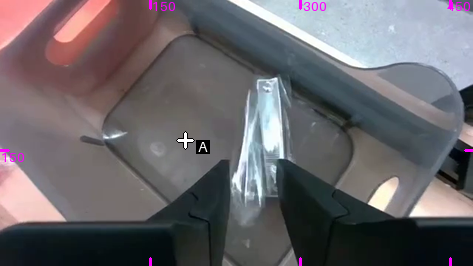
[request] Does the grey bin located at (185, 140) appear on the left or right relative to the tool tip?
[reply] That's left.
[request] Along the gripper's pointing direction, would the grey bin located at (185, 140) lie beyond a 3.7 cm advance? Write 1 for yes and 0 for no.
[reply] 1
